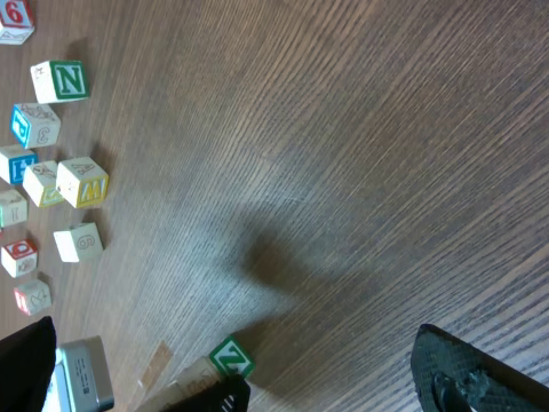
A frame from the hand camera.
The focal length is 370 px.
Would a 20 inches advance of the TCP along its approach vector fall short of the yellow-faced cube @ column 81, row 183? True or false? false
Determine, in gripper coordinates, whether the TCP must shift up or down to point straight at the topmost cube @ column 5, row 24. up
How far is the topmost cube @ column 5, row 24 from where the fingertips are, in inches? 13.8
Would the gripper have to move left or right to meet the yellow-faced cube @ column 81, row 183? left
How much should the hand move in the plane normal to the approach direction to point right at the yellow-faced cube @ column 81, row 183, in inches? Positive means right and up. (-5.0, -1.5)
